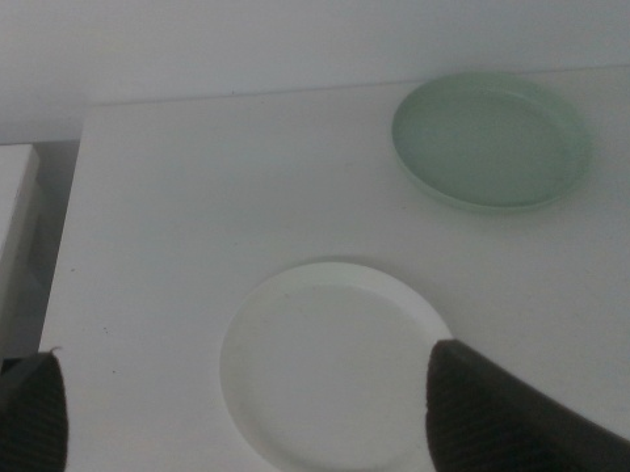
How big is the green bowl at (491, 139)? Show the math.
Actual span ≈ 18.6 cm
Edges: (393, 141), (589, 141)
Span in pixels = 589 − 393 = 196 px
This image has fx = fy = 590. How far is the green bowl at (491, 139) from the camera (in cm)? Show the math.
Distance from the camera = focal length × actual span ÷ span in pixels = 590 × 18.6 ÷ 196 = 56.0 cm
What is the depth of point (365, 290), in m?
0.52
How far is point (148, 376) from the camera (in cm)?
49.2
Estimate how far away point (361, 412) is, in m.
0.46
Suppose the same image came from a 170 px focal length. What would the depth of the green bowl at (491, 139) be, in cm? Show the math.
Distance from the camera = focal length × actual span ÷ span in pixels = 170 × 18.6 ÷ 196 = 16.1 cm
